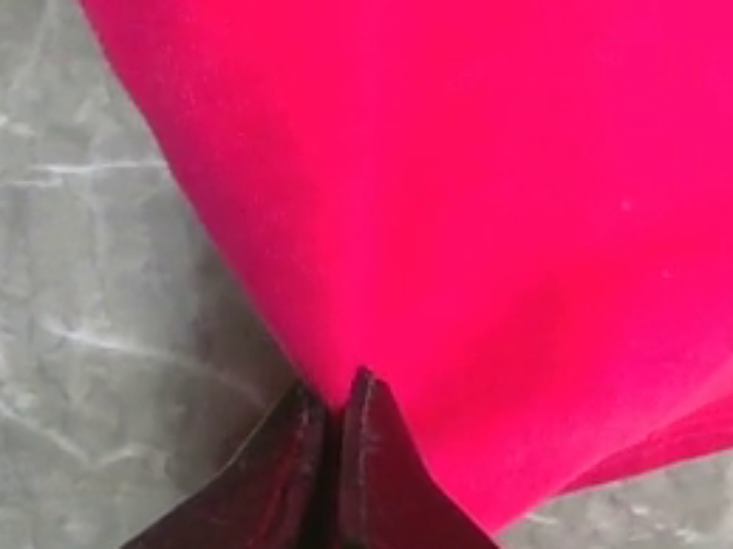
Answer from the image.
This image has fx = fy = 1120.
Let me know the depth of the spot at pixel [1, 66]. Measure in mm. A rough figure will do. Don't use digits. One hundred eighty-four millimetres.
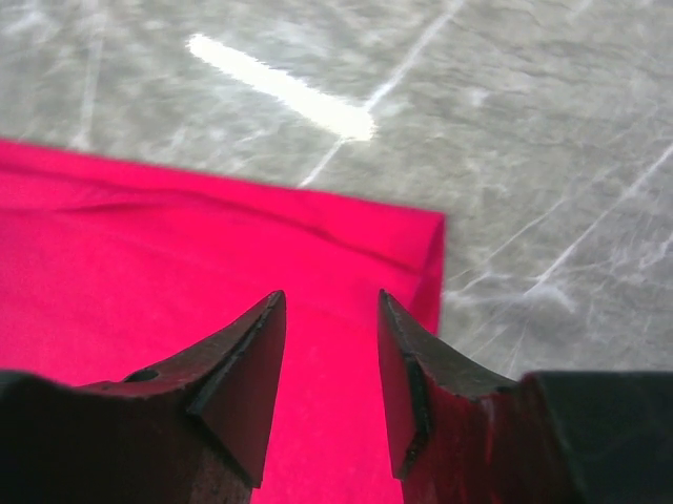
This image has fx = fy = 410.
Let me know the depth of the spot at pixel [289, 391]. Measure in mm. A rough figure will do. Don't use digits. Two hundred forty-one millimetres.
